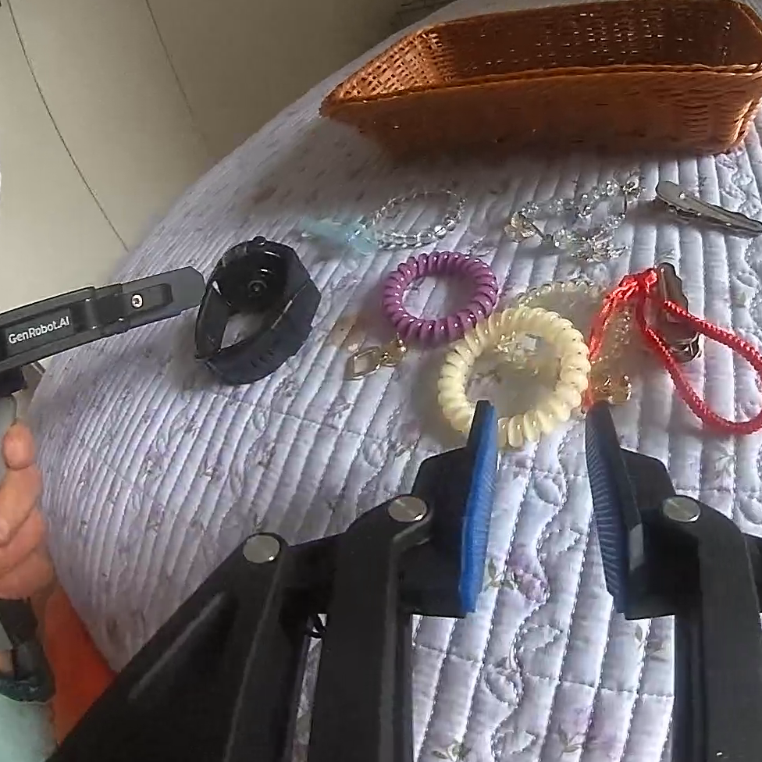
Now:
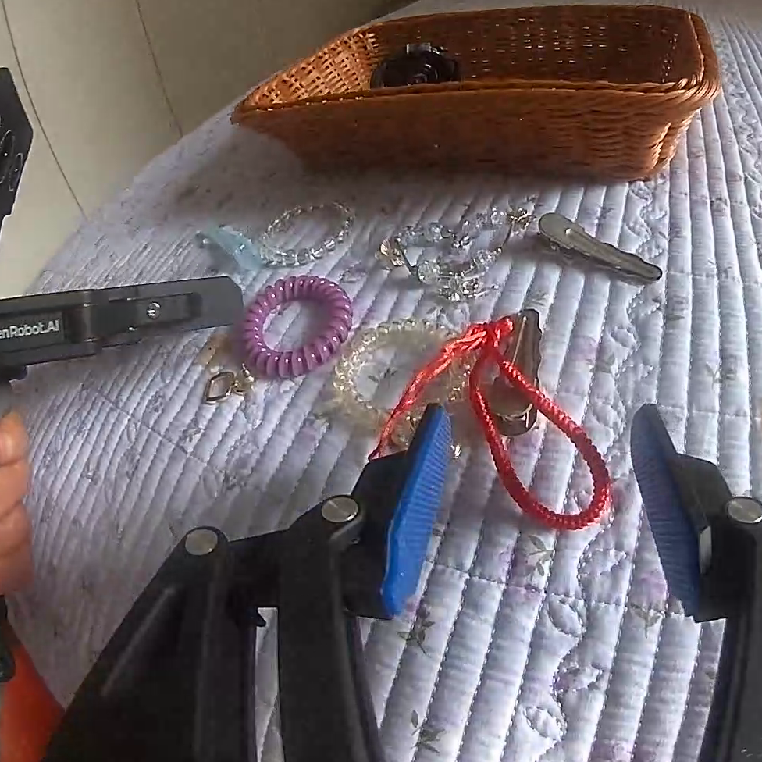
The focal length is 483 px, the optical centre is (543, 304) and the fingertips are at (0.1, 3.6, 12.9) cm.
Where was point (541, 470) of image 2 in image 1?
[709, 389]
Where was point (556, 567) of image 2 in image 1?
[739, 469]
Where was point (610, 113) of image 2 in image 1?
[706, 92]
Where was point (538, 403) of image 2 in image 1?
[708, 331]
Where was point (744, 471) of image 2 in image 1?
out of view
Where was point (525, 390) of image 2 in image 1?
[692, 322]
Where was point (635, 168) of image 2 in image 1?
[721, 141]
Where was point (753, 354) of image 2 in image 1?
out of view
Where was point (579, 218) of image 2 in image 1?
[682, 186]
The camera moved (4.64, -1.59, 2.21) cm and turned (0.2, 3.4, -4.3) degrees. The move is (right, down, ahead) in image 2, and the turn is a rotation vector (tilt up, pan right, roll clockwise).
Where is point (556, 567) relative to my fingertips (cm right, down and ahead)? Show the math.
In image 1: (739, 469)
Lens distortion: too large to triangulate
Depth by eye ≈ 11.9 cm
Right of the camera ≈ 0.3 cm
Down from the camera ≈ 7.3 cm
Offset = (right, down, depth) − fingertips = (0.3, 7.3, 11.9) − (0.1, 3.6, 12.9) = (0.2, 3.7, -1.0) cm
Between the fingers? no
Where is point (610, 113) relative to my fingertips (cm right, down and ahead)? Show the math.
In image 1: (706, 92)
Lens distortion: too large to triangulate
Depth by eye ≈ 19.4 cm
Right of the camera ≈ 2.8 cm
Down from the camera ≈ -8.2 cm
Offset = (right, down, depth) − fingertips = (2.8, -8.2, 19.4) − (0.1, 3.6, 12.9) = (2.7, -11.8, 6.5) cm
Between the fingers? no
